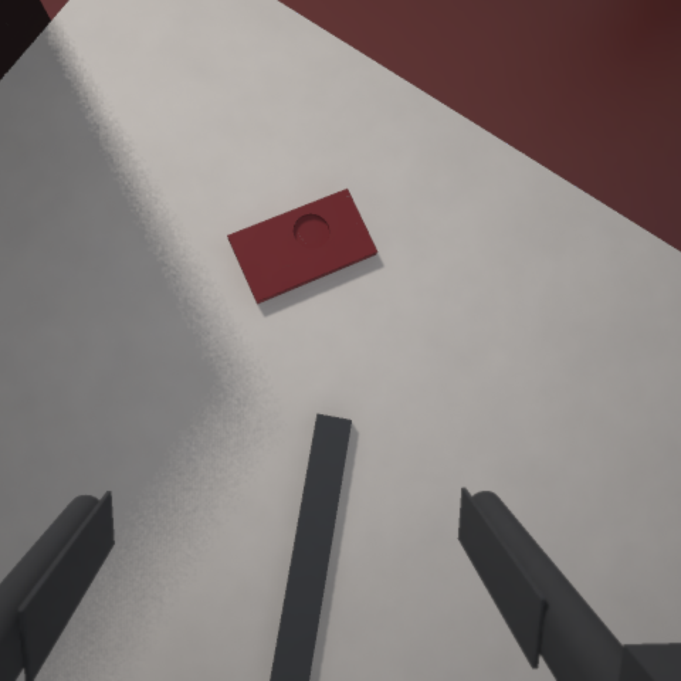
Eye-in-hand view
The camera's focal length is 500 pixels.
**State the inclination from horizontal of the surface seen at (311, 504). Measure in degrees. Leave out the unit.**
1

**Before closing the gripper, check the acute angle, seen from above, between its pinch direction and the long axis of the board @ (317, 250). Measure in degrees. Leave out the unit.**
24

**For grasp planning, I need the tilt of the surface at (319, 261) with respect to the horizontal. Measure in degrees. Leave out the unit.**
0

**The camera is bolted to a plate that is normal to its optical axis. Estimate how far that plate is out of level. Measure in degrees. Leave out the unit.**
12

